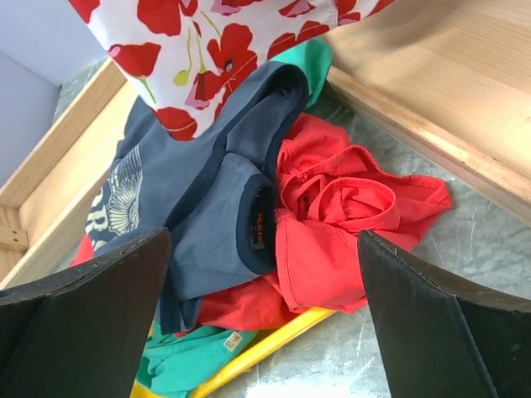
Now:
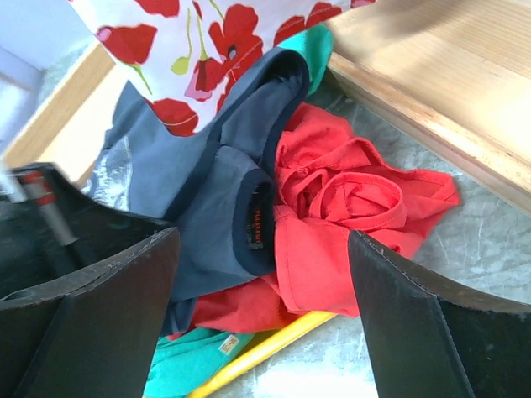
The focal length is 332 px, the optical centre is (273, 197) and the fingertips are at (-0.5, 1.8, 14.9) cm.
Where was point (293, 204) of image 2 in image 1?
[293, 207]
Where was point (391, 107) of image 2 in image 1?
[385, 116]
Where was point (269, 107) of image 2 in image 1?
[271, 117]
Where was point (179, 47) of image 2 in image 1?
[180, 62]
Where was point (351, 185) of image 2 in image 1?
[348, 189]
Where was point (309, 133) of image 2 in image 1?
[308, 141]
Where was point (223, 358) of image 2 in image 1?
[227, 355]
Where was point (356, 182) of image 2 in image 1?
[352, 187]
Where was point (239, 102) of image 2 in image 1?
[243, 113]
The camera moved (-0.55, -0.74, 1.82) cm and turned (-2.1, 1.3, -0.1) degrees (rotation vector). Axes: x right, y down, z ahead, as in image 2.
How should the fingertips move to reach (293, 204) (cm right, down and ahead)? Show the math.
Same point in image 1: (293, 207)
Lens distortion: small
Corrected for the turn = (293, 207) rotated by (2.1, -1.3, 0.1) degrees = (285, 195)
Disparity in y = 195 - 204 = -9 px, too small to triangulate
Depth by eye ≈ 27.6 cm
Right of the camera = (x - centre x) · depth / focal length = (293 - 273) · 27.6 / 332 = 1.7 cm
Down from the camera = (y - centre y) · depth / focal length = (204 - 197) · 27.6 / 332 = 0.6 cm
From the fingertips = (right, down, depth) - fingertips = (1.7, 0.6, 27.6) - (-0.5, 1.8, 14.9) = (2.2, -1.2, 12.7) cm
Between the fingers? no
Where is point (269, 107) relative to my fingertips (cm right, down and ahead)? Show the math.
Same point in image 1: (271, 117)
Lens distortion: small
Corrected for the turn = (271, 117) rotated by (2.1, -1.3, 0.1) degrees = (264, 104)
Disparity in x = 264 - 269 = -5 px, too small to triangulate
Depth by eye ≈ 29.9 cm
Right of the camera = (x - centre x) · depth / focal length = (269 - 273) · 29.9 / 332 = -0.4 cm
Down from the camera = (y - centre y) · depth / focal length = (107 - 197) · 29.9 / 332 = -8.1 cm
From the fingertips = (right, down, depth) - fingertips = (-0.4, -8.1, 29.9) - (-0.5, 1.8, 14.9) = (0.1, -9.9, 15.0) cm
Between the fingers? no
